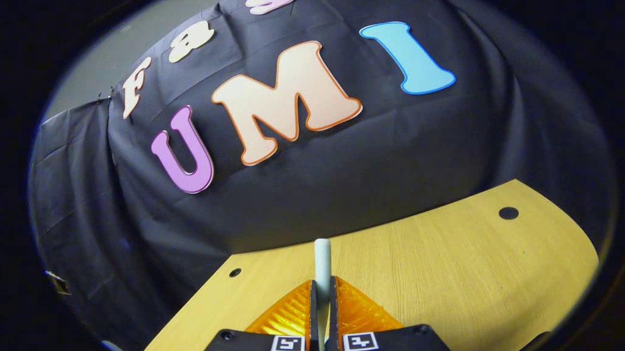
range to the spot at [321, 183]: 53.7 cm.
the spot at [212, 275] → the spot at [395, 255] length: 71.3 cm.
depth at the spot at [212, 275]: 63.9 cm.
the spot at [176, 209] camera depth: 61.6 cm.
